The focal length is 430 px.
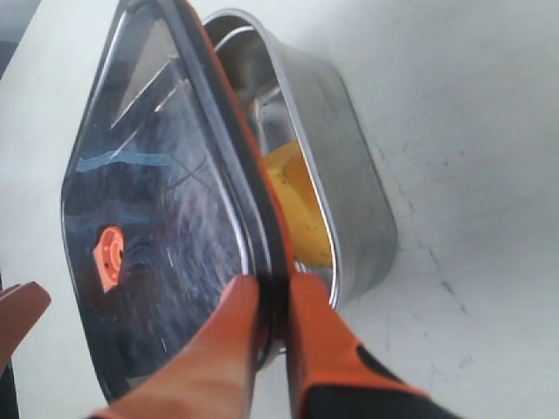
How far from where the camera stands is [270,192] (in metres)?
0.119

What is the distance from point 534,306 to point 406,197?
66mm

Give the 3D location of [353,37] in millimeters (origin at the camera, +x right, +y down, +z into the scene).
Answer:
(38, -77, 217)

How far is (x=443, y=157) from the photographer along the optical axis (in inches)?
7.37

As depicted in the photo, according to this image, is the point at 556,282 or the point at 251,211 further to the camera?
the point at 556,282

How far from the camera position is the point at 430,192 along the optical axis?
0.192 meters

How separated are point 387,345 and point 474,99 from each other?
0.395 feet

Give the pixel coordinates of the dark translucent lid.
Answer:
[158,201]

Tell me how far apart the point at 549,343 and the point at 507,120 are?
8.6cm

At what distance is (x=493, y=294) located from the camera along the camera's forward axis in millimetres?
176

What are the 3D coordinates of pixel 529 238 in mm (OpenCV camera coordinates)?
(95, 18, 165)

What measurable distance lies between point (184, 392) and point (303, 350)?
0.023 meters

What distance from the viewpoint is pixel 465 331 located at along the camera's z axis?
0.184 m

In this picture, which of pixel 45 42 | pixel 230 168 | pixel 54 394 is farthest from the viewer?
pixel 54 394

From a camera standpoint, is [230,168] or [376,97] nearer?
[230,168]

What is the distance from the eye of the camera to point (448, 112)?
18.5 cm

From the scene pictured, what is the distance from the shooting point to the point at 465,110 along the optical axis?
180 mm

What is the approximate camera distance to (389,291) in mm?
208
